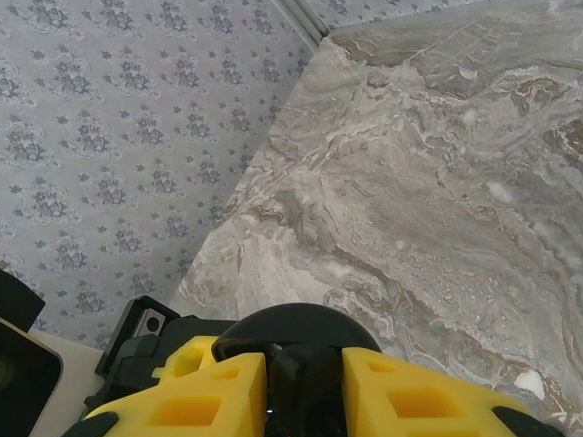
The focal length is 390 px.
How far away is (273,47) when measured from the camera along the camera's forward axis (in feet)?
2.472

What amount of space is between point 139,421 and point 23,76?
0.615m

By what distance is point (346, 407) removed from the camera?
88 millimetres

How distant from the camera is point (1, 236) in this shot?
0.550 meters

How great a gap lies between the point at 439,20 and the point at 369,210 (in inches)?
12.30

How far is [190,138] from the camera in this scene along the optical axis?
0.691 metres

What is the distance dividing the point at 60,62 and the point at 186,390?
2.027 feet

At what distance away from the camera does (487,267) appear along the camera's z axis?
1.181 ft

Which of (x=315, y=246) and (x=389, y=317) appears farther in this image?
(x=315, y=246)

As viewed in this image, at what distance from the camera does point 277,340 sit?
0.097 m

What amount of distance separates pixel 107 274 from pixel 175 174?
0.202 m

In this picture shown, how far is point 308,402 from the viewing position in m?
0.086

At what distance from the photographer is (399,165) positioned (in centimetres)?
48.4

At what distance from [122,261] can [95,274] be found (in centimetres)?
4.6

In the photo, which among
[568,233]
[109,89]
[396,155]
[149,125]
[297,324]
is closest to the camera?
[297,324]

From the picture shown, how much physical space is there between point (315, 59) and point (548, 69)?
419 millimetres

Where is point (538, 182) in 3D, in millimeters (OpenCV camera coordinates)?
(236, -34, 365)

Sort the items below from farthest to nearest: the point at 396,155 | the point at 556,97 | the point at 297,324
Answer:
the point at 396,155 → the point at 556,97 → the point at 297,324

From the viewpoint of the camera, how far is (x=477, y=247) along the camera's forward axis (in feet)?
1.229

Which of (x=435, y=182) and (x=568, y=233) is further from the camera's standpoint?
(x=435, y=182)

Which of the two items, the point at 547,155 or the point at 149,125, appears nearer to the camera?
the point at 547,155

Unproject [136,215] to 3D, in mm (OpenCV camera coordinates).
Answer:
(-261, -5, 663)

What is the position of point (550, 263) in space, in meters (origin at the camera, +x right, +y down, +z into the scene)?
(0.222, 0.039, 0.328)
